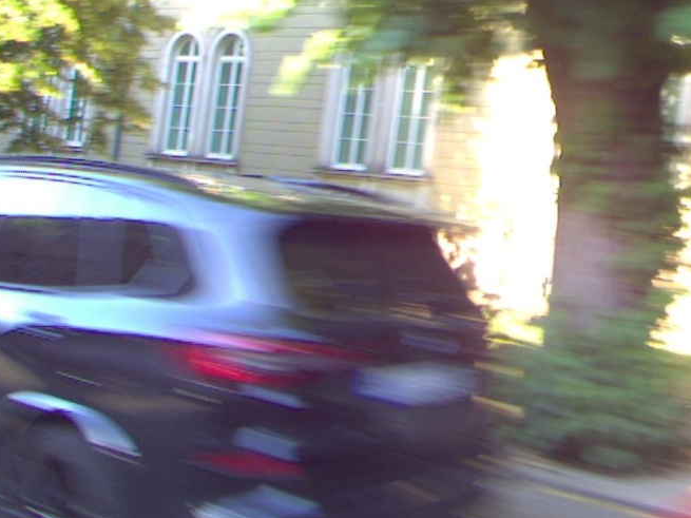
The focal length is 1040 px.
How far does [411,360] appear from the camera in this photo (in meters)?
4.24

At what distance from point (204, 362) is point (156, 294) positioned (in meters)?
0.46

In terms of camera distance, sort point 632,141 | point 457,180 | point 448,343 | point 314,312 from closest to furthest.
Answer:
1. point 314,312
2. point 448,343
3. point 632,141
4. point 457,180

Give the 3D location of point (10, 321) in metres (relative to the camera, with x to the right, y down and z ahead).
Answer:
(-1.32, 0.24, 4.57)

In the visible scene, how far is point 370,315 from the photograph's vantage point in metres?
4.17

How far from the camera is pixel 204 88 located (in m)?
29.2

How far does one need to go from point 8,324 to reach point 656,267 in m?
4.47

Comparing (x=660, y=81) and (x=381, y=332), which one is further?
(x=660, y=81)

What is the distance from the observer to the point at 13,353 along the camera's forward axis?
4.43m

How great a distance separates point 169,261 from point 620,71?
3495 mm

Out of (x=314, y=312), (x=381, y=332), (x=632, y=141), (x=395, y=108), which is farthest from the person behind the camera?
(x=395, y=108)

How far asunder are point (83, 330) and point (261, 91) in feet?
79.1

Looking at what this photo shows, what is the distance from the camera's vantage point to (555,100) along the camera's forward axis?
7864mm

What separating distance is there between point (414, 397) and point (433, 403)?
0.29 feet

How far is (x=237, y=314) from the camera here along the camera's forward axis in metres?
3.84

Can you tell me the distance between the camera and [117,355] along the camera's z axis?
386 cm

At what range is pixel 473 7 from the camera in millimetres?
6875

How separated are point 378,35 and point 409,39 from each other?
2.71 feet

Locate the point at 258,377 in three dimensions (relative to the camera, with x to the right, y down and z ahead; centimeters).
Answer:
(-30, 41, 387)

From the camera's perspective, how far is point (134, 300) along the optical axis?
4.23 m

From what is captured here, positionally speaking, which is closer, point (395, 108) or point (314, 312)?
point (314, 312)

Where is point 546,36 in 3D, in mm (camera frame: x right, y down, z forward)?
(1242, -1331, 6359)

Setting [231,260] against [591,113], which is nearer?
[231,260]
